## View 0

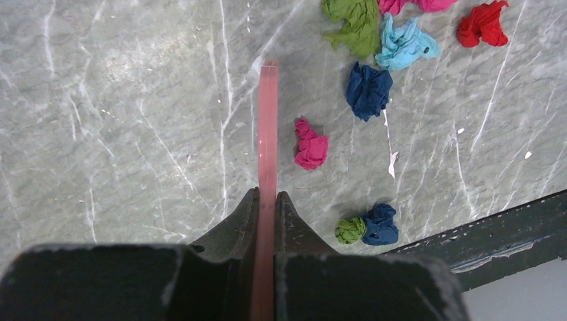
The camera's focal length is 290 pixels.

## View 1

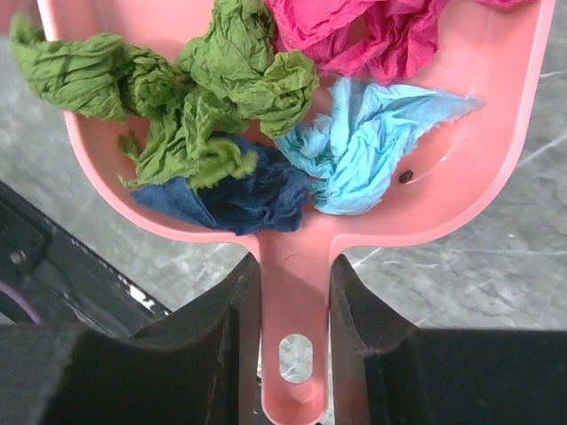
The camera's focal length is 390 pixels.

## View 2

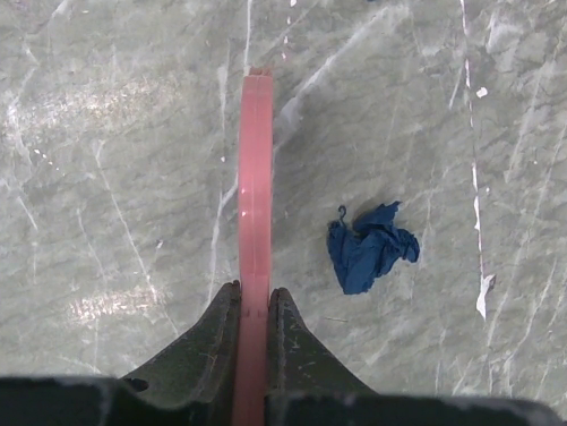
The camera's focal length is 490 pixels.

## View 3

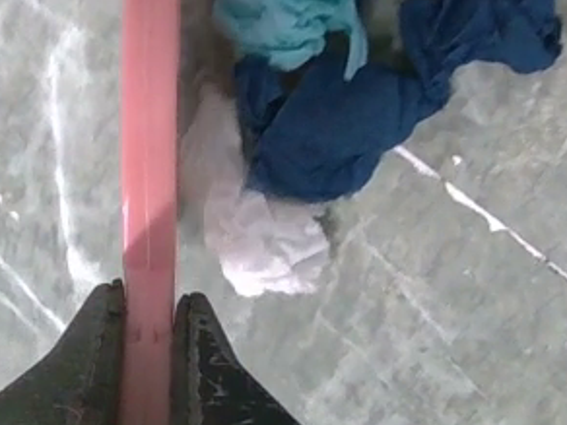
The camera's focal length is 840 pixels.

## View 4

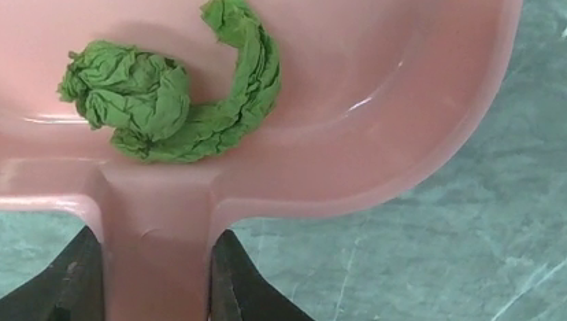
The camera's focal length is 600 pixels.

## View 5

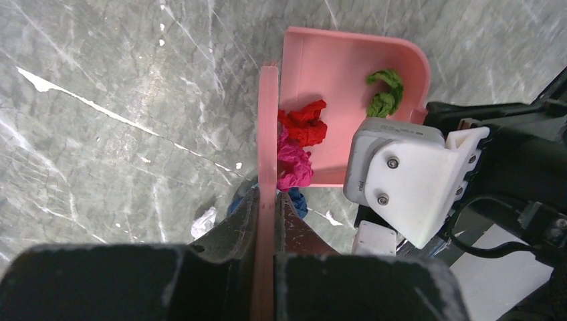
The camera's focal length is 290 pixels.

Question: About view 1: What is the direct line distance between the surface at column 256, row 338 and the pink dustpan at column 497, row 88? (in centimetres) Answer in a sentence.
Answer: It's about 11.1 cm.

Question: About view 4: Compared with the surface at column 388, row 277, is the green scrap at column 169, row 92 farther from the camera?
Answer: no

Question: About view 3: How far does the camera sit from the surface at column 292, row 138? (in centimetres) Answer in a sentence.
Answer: It's 23.9 cm away.

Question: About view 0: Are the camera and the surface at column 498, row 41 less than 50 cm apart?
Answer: yes

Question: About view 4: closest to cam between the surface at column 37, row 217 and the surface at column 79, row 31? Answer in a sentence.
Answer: The surface at column 79, row 31 is in front.

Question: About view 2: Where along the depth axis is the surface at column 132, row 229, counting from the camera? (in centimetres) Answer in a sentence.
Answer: It's roughly 28.5 cm from the lens.

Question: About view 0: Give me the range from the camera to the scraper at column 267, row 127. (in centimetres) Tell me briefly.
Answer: Around 14.5 cm.

